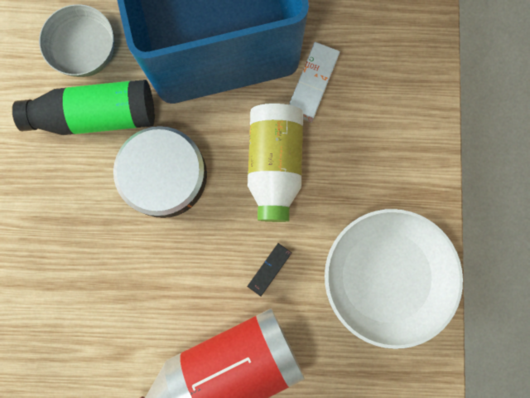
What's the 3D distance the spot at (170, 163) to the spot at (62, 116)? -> 109 millimetres
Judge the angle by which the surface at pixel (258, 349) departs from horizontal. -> 19°
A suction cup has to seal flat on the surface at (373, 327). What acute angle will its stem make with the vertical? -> 39°
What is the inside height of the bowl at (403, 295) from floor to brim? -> 25 millimetres
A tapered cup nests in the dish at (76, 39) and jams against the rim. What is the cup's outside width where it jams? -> 71 millimetres
